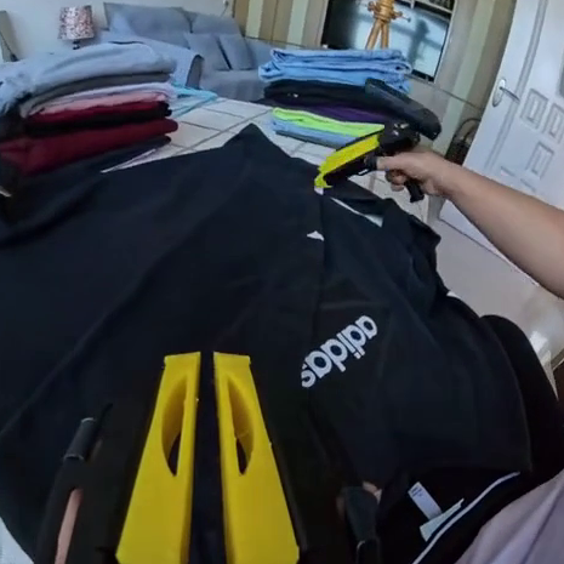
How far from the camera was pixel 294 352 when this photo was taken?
15.87 inches

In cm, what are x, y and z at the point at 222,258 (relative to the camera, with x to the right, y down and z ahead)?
(-8.5, -3.4, 49.4)

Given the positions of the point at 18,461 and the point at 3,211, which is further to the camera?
the point at 3,211

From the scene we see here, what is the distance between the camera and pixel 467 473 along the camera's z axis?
0.380 meters

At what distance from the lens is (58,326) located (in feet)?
1.121

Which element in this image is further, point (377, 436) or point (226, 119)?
point (226, 119)

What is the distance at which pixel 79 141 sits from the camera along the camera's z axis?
615 millimetres

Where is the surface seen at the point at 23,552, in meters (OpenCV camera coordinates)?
(-0.202, 0.215, 0.159)

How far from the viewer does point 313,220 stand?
649mm

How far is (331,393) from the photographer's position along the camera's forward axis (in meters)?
0.386

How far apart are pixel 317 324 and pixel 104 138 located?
0.609 meters

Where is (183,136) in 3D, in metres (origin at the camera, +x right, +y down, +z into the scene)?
(-0.274, -0.455, 0.986)

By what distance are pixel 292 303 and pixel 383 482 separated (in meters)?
0.252

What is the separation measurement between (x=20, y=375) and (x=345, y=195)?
0.728m

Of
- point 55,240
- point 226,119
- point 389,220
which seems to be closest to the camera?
point 55,240

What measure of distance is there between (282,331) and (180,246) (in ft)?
0.662

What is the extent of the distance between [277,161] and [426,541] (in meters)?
0.735

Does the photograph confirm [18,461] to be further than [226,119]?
No

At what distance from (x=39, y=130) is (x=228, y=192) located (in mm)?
395

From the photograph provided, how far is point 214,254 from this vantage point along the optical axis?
49.9 cm

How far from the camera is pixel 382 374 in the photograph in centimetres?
44.3

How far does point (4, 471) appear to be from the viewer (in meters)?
0.193

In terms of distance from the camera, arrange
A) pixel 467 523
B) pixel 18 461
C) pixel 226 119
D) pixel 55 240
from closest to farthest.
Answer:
pixel 18 461
pixel 467 523
pixel 55 240
pixel 226 119
